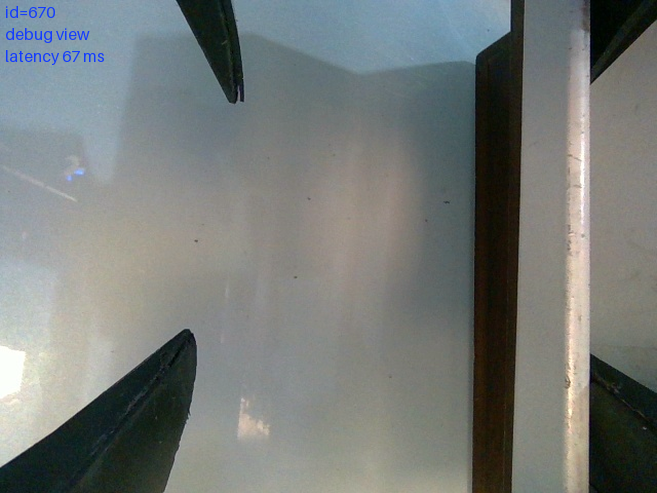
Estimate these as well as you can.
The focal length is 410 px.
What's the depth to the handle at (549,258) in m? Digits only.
0.080

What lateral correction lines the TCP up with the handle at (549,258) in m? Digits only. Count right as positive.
0.036

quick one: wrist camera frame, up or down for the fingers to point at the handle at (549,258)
up

